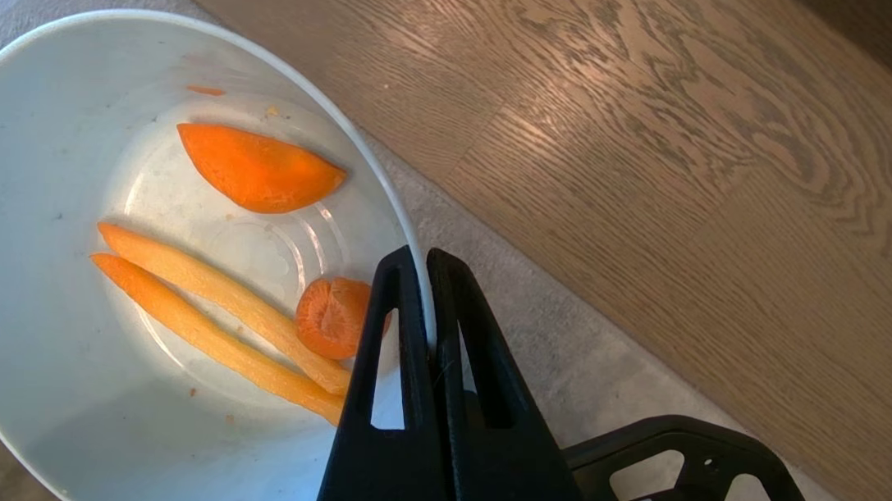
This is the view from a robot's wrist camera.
Check whether the width of the scraps is under 3.4 centimeters. Answer yes or no.
Answer: Yes.
What's the distance from my viewpoint to the white dish, in centimetres? Round it.
Answer: ~14 centimeters.
What would a ruler say the scraps is, lengthwise, in centimetres? Round it.
Answer: ~4 centimeters.
What's the distance from my viewpoint to the scraps, in centimetres? Round it.
Answer: ~14 centimeters.
